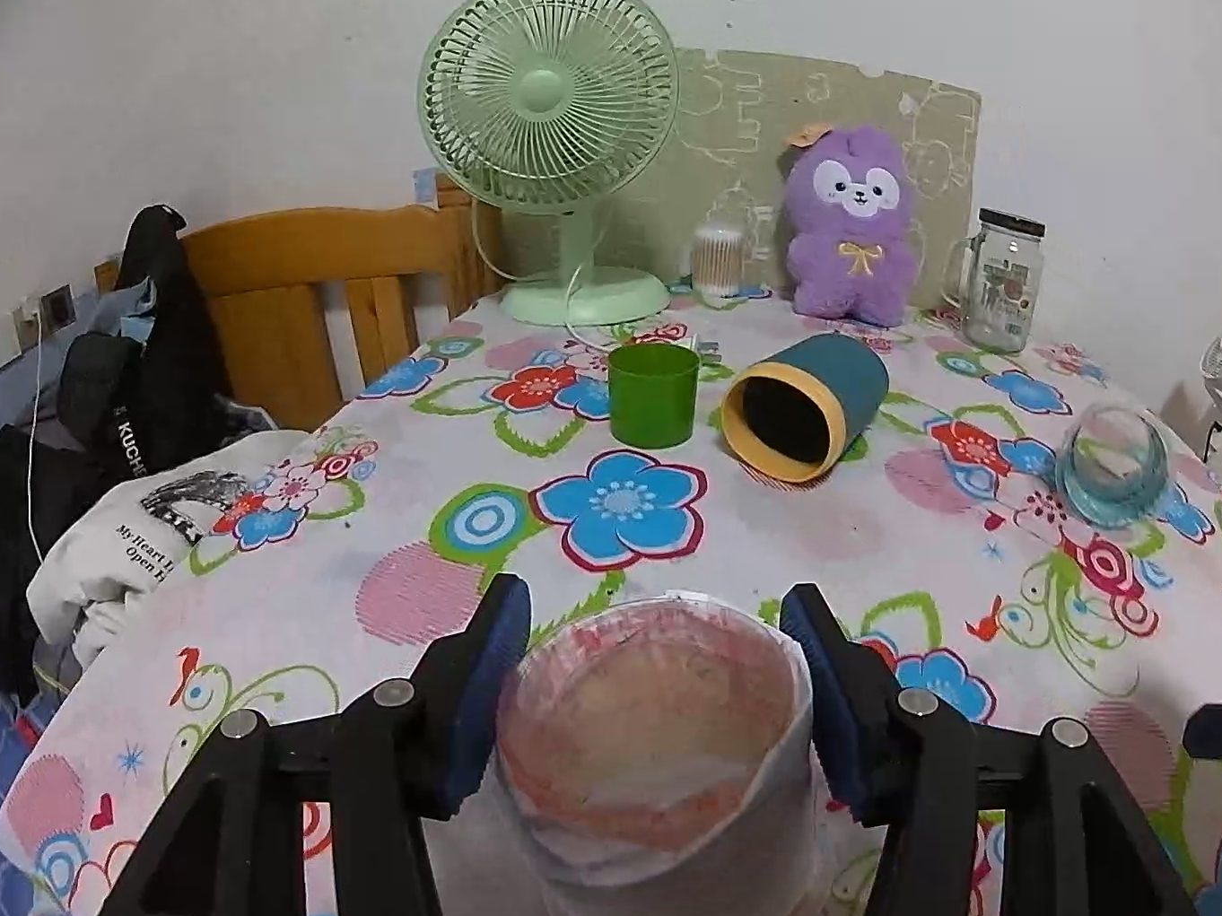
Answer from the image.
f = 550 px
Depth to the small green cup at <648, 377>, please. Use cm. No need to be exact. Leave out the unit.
29

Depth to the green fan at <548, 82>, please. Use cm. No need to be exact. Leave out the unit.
35

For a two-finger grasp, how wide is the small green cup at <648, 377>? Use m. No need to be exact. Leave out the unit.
0.05

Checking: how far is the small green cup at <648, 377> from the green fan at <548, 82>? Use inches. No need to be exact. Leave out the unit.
10

